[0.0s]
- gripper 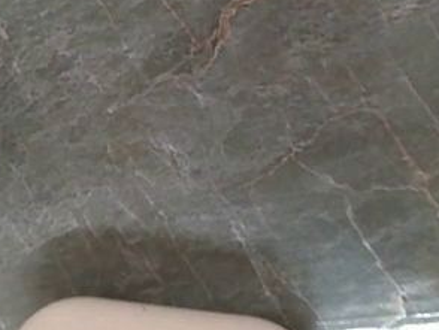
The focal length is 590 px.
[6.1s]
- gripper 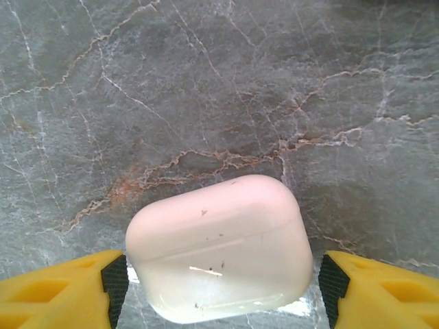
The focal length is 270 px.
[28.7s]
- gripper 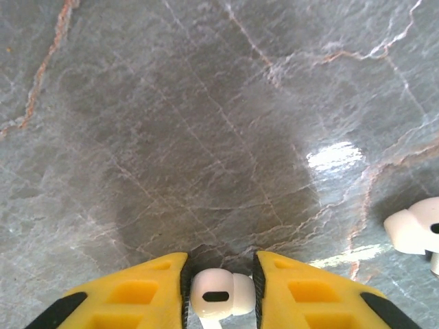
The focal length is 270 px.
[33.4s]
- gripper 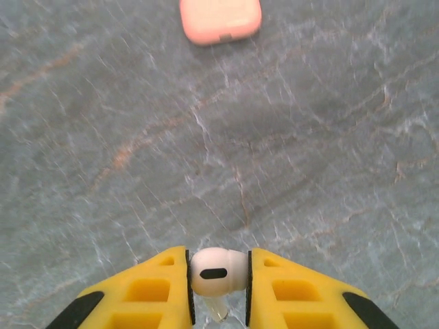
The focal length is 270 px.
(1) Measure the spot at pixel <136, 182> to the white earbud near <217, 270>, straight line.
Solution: 12.3 centimetres.
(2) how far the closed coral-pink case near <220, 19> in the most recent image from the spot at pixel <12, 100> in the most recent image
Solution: 17.5 centimetres.
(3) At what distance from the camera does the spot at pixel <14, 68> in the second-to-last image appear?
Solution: 6.9 centimetres.
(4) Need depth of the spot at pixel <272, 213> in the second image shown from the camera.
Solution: 7.8 centimetres.
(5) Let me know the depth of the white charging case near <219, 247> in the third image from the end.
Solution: 8.2 centimetres.
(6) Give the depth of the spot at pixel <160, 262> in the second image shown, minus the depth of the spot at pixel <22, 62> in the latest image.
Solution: -13.2 centimetres.
